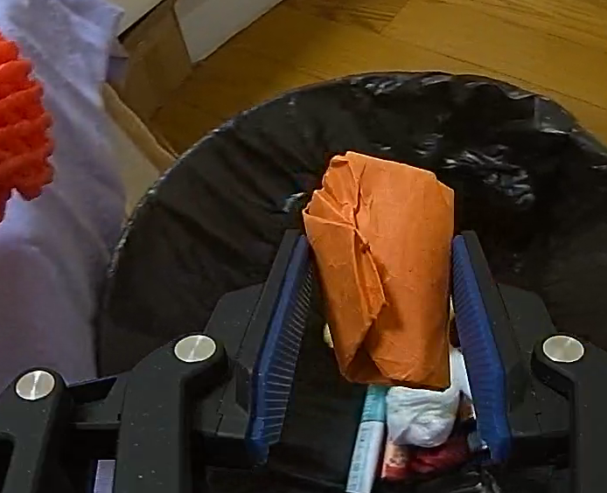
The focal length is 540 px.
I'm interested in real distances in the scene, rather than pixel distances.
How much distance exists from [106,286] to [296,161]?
4.81 inches

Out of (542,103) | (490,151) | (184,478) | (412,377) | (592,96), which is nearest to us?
(184,478)

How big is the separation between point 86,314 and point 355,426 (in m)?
0.163

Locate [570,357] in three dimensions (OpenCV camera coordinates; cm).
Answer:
(4.0, 1.9, 7.5)

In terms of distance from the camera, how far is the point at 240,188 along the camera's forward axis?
0.937ft

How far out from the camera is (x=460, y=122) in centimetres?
29.0

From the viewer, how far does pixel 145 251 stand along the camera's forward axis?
0.259m

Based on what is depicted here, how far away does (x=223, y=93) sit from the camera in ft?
3.618

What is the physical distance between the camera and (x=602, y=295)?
0.799 feet

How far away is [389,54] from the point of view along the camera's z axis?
110.1cm

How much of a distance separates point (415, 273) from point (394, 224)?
0.012m

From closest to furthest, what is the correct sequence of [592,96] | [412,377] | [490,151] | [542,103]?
1. [412,377]
2. [542,103]
3. [490,151]
4. [592,96]

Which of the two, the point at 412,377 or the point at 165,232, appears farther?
the point at 165,232

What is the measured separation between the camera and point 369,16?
117.5 centimetres

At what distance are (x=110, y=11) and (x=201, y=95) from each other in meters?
0.710

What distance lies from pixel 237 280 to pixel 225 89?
90.8cm

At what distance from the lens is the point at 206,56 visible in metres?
1.163

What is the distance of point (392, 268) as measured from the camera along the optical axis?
11.3 centimetres

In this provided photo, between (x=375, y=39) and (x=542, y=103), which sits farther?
(x=375, y=39)

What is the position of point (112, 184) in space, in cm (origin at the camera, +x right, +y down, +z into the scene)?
(-11.4, -3.2, 30.8)

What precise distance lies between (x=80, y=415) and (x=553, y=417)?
2.73 inches

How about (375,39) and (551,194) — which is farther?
(375,39)

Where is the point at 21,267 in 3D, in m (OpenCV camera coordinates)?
(-0.097, 0.012, 0.168)
